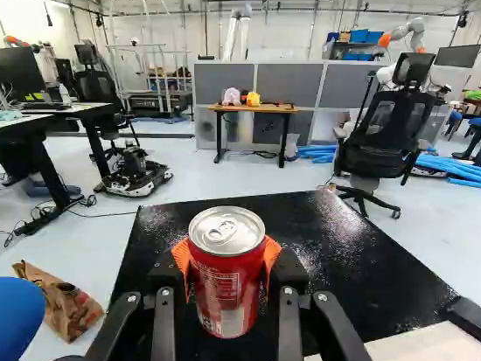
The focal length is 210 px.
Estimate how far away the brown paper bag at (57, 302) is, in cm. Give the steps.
Actual size: about 44.5 cm
Opposite edges: (14, 264), (88, 328)
Size in the image = sqrt((88 - 14)^2 + (328 - 264)^2) = 98 px
Depth = focal length * actual size / size in the image = 210 * 44.5 / 98 = 95.4 cm
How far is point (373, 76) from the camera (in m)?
1.95
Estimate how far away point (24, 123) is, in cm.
120.8
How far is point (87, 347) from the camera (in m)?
0.93
